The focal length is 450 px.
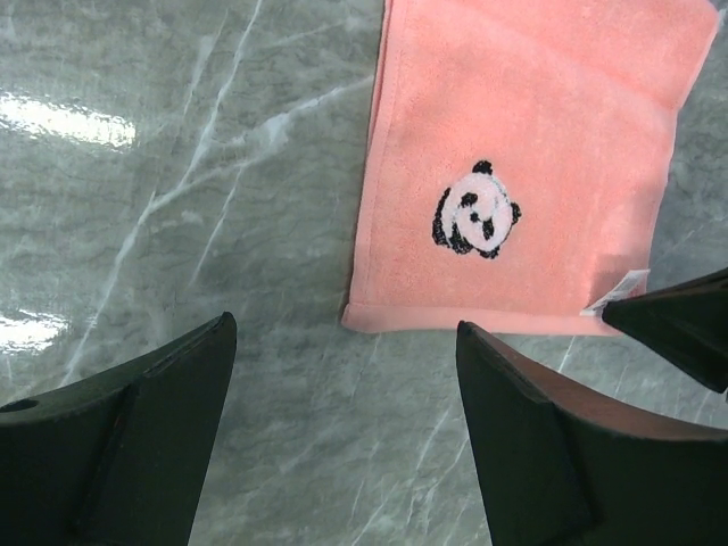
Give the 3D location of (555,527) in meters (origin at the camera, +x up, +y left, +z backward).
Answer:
(-0.042, -0.033, -0.074)

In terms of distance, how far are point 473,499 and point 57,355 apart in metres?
0.265

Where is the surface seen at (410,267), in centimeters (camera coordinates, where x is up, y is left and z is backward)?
(0.4, -2.6, -24.5)

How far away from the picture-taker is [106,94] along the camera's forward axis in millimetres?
175

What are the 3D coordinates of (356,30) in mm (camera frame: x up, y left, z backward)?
(121, 3, -218)

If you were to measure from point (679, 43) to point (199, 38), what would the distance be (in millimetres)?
334

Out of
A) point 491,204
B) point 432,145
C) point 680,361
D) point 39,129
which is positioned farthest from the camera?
point 680,361

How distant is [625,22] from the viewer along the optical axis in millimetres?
299

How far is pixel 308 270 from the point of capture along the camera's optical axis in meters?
0.225

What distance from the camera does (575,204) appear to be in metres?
0.294

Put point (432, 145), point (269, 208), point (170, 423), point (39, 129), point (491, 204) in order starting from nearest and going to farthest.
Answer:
point (170, 423), point (39, 129), point (269, 208), point (432, 145), point (491, 204)

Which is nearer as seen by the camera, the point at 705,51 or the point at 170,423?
the point at 170,423

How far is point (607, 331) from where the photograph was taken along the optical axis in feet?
1.096

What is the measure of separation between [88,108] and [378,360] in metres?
0.180

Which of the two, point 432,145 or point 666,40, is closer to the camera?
point 432,145

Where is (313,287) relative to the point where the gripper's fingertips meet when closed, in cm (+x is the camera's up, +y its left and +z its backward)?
(1.2, 1.9, -7.8)

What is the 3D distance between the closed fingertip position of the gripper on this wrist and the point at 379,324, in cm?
9.5

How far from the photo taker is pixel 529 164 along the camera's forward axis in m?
0.270

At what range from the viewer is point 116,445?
79mm

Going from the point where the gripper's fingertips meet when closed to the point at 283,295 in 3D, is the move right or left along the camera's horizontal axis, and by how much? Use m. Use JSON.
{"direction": "left", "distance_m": 0.033}

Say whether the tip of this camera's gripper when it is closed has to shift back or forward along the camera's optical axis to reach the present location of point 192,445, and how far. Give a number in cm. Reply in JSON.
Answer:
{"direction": "back", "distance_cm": 3.6}

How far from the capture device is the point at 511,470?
0.094 meters

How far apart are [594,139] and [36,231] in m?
0.318

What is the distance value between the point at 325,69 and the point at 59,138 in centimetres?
11.8

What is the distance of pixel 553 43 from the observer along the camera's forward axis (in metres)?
0.272

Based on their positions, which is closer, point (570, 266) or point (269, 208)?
point (269, 208)

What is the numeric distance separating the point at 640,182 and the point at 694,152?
0.081m
